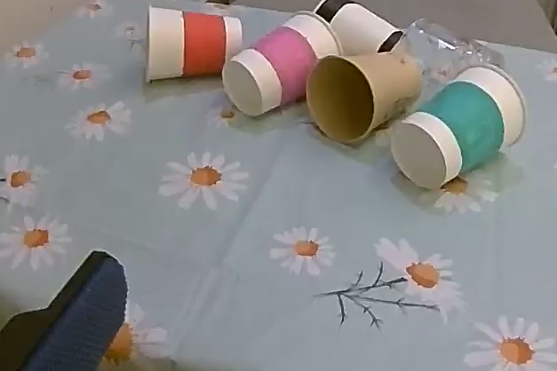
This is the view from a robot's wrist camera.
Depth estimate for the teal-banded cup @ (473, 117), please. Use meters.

0.385 m

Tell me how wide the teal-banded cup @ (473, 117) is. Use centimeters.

6.2 cm

